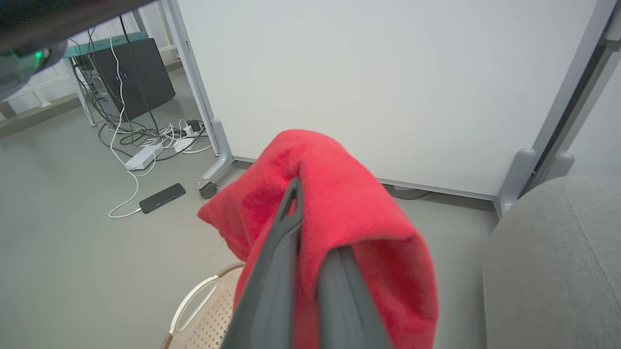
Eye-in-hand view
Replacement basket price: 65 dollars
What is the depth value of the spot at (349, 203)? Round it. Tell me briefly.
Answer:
The spot at (349, 203) is at a depth of 7cm.
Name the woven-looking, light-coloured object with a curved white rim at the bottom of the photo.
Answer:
It looks like a basket.
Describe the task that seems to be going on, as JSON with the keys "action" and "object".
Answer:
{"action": "holding up with a gripper, perhaps to move or put in a basket", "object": "red cloth"}
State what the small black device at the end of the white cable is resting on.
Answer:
The small black device is resting on the grey floor.
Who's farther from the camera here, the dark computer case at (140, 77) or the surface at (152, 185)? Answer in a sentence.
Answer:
Given the dark computer case at (140, 77) and the surface at (152, 185), the farther one from the lens is the dark computer case at (140, 77).
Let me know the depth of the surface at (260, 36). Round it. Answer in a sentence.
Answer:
Seen from the camera, the surface at (260, 36) lies at a depth of 64cm.
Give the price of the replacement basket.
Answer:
The replacement basket costs 65 dollars.
